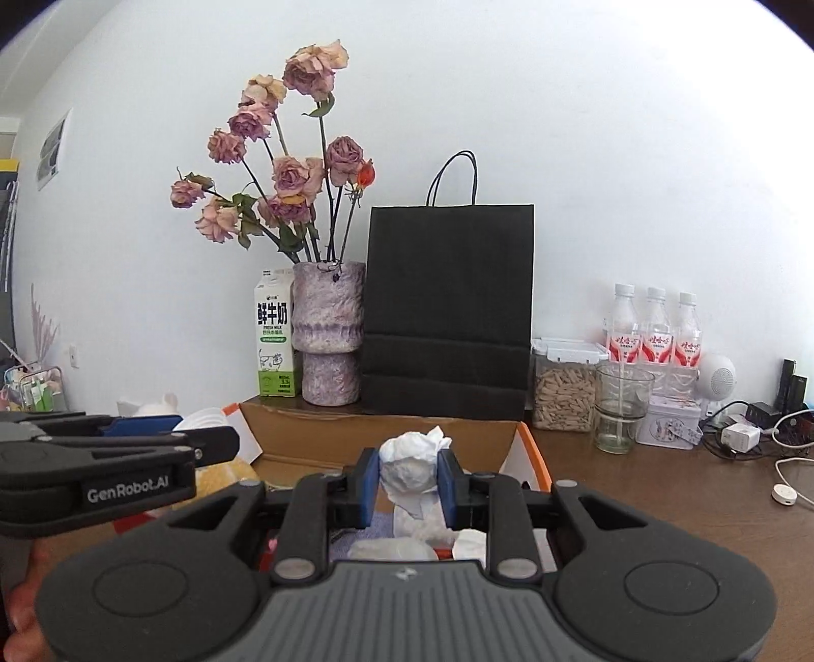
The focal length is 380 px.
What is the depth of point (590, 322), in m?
0.585
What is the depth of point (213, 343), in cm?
83.0
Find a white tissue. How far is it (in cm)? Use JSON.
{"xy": [408, 458], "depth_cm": 13.5}
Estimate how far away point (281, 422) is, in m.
0.420
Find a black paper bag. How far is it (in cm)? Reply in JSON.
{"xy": [447, 285], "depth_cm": 53.9}
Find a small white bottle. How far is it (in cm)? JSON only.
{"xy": [623, 346], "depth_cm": 52.2}
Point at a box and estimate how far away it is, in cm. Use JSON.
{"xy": [278, 370], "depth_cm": 67.0}
